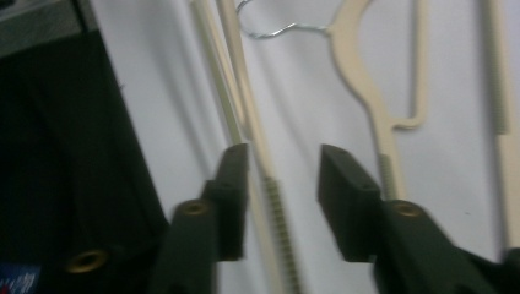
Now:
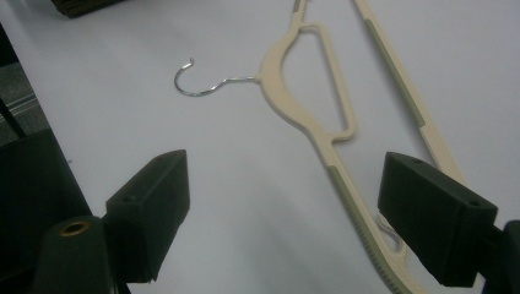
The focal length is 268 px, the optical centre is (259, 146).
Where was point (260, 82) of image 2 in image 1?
[330, 36]
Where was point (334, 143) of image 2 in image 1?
[394, 130]
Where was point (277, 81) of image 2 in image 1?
[350, 39]
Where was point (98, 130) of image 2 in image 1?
[150, 56]
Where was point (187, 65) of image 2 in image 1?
out of view
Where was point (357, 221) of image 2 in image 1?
hidden
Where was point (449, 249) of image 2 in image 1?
on the gripper
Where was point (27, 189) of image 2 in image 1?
[78, 93]
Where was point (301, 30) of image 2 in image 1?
out of view
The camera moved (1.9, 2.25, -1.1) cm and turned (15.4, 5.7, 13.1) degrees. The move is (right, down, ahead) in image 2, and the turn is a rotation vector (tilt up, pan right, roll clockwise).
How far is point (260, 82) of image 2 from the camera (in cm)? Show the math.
In image 1: (330, 36)
Lens distortion: small
With the camera's turn undone = (330, 36) rotated by (-15.4, -5.7, -13.1) degrees = (282, 105)
Parallax in y = 105 - 82 = 23 px
Pixels from centre = 105 - 146 = -41 px
Depth = (focal length * move down - pixels from centre * move ahead) / parallax = (268 * 2.25 - (-41) * (-1.1)) / 23 = (603 - 45.1) / 23 = 557.9 / 23 = 24.3 cm
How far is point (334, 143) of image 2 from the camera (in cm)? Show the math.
In image 1: (394, 130)
Lens distortion: small
With the camera's turn undone = (394, 130) rotated by (-15.4, -5.7, -13.1) degrees = (364, 175)
Parallax in y = 175 - 143 = 32 px
Pixels from centre = 175 - 146 = 29 px
Depth = (focal length * move down - pixels from centre * move ahead) / parallax = (268 * 2.25 - 29 * (-1.1)) / 32 = (603 - (-31.9)) / 32 = 634.9 / 32 = 19.8 cm
